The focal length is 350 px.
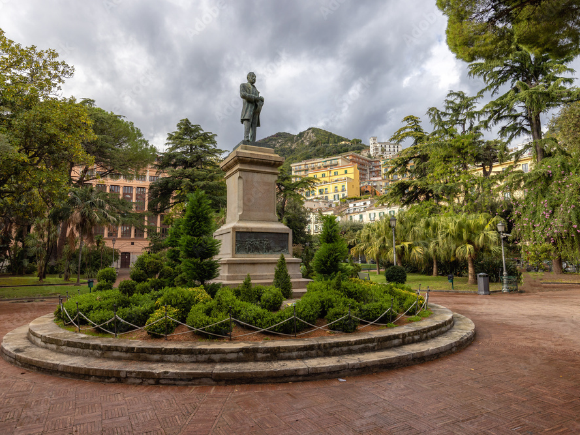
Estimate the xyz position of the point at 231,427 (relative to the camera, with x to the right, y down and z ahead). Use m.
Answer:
(-0.64, 2.30, 3.87)

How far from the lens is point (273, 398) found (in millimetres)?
4652

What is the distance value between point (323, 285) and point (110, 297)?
550cm

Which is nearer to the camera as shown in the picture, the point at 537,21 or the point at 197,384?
the point at 197,384

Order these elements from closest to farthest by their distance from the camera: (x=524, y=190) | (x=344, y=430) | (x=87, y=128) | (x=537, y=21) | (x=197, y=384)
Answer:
(x=344, y=430), (x=197, y=384), (x=537, y=21), (x=87, y=128), (x=524, y=190)

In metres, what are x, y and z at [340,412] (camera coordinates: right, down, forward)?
(0.61, 2.33, 4.22)

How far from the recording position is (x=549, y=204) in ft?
76.9

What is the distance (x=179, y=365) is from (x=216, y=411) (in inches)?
56.6

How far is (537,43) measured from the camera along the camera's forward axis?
26.0ft

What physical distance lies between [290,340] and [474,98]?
1256 inches

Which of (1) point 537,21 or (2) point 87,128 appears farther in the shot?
(2) point 87,128

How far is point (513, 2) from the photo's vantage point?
23.3ft

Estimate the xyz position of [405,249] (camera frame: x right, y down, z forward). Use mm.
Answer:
(8827, 2451, 26976)

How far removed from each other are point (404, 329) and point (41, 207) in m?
19.6

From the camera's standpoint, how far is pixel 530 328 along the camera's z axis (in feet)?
30.1

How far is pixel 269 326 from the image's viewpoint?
21.5 feet

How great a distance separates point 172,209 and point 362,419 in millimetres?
33292

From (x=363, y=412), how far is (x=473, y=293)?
695 inches

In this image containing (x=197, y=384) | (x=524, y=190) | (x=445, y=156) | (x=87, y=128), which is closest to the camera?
(x=197, y=384)

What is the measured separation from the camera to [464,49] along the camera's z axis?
27.7ft

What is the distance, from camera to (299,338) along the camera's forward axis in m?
6.36

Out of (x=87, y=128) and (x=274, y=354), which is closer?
(x=274, y=354)

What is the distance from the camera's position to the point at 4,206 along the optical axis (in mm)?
19341
